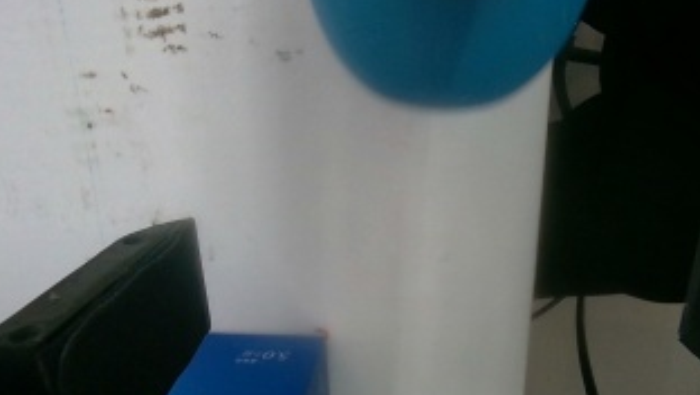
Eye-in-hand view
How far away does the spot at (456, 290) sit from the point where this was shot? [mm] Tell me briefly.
From where the picture was taken, the spot at (456, 290) is about 329 mm away.

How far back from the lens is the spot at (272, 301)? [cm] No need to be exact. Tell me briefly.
From the viewpoint of this photo, the spot at (272, 301) is 35 cm away.

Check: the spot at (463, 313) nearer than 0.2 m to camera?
no

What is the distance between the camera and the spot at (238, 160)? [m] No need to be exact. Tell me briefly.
The spot at (238, 160) appears at a camera distance of 0.33 m.

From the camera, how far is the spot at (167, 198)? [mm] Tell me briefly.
The estimated depth of the spot at (167, 198) from the camera is 341 mm.

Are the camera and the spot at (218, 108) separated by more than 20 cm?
yes

